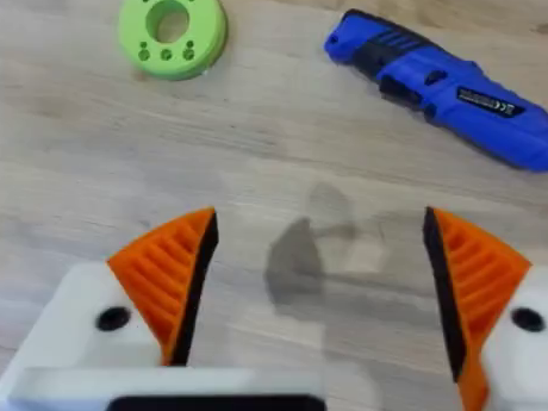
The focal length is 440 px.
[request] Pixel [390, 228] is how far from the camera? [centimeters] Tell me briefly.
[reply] Close to 35 cm.
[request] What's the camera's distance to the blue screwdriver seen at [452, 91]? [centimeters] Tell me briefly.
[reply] It's roughly 31 cm from the lens.
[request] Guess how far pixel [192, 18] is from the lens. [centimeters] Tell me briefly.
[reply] The depth is 37 cm.
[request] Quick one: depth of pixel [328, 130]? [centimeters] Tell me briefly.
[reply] Its depth is about 37 cm.
